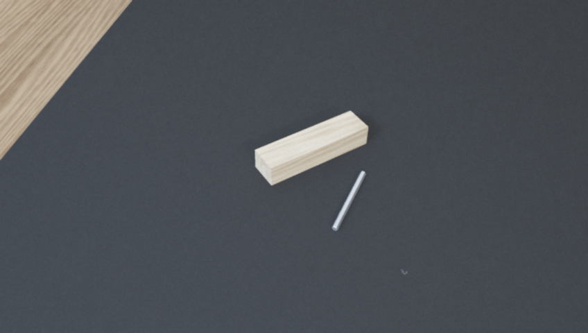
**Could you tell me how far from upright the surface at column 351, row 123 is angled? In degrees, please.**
90 deg.

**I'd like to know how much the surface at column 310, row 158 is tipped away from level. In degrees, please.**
90 deg.

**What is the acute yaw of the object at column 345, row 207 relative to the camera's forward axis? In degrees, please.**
23 deg.

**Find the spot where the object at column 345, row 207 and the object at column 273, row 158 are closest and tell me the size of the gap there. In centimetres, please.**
2 centimeters.

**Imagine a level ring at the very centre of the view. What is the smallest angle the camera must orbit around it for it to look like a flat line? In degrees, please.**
44 deg.

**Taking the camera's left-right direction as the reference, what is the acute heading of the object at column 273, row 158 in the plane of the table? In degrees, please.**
33 deg.

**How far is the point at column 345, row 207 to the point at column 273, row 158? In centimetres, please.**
5 centimeters.

